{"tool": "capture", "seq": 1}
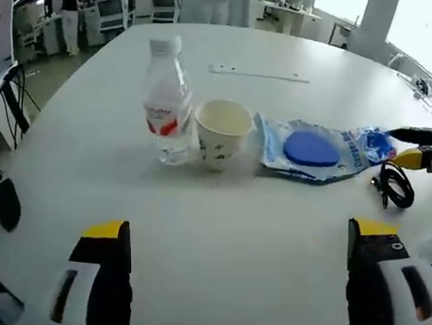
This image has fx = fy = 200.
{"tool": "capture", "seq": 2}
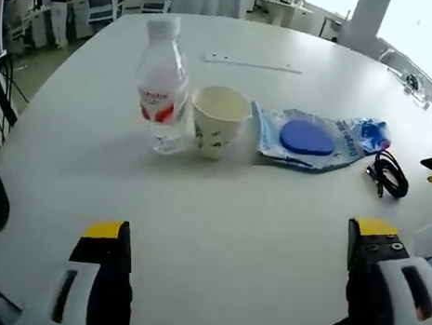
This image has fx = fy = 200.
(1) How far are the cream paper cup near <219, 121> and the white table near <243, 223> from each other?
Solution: 4.8 in
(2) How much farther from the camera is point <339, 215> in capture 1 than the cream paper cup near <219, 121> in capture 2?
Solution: 1.3 in
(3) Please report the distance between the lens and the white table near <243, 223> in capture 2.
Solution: 8.9 in
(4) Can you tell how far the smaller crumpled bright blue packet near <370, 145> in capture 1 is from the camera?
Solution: 12.7 in
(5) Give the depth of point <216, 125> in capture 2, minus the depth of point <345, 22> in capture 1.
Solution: -75.1 in
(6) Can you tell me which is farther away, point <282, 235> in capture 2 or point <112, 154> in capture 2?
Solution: point <112, 154> in capture 2
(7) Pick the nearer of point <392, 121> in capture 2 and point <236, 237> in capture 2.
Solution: point <236, 237> in capture 2
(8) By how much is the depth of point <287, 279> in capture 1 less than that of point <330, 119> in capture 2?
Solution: 6.5 in
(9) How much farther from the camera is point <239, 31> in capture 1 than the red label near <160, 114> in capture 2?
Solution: 22.8 in
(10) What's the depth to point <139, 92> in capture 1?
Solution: 15.8 in
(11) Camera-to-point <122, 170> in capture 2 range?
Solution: 9.7 in
